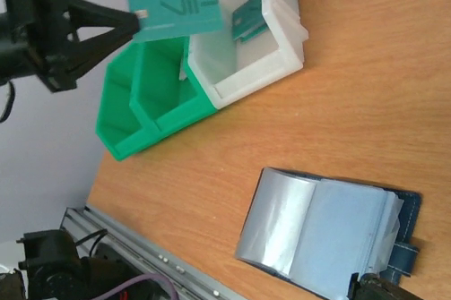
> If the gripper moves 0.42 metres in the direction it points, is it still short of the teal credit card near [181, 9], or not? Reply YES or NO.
NO
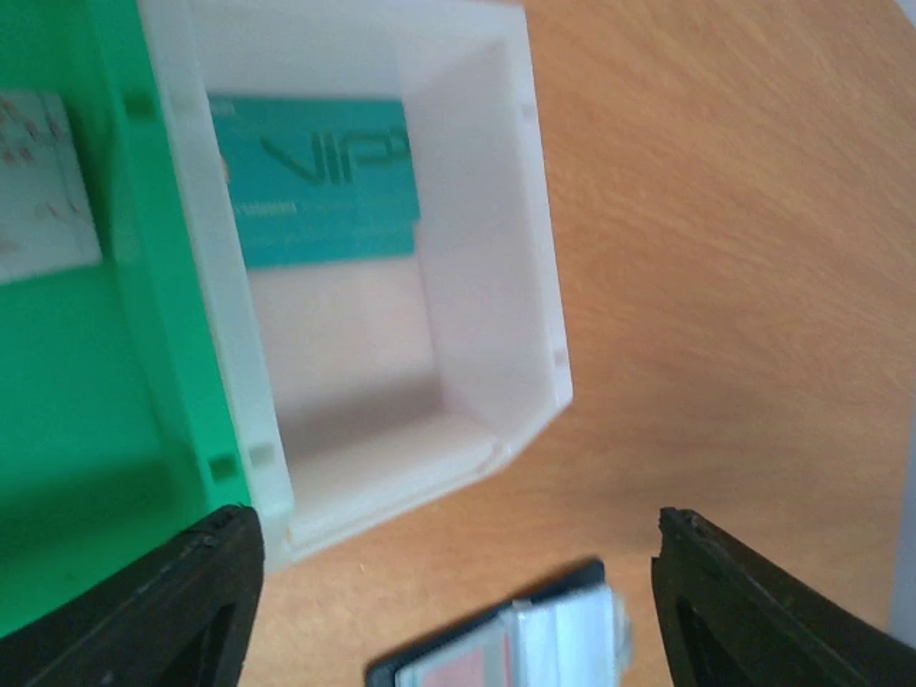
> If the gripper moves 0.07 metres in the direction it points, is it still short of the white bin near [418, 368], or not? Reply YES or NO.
YES
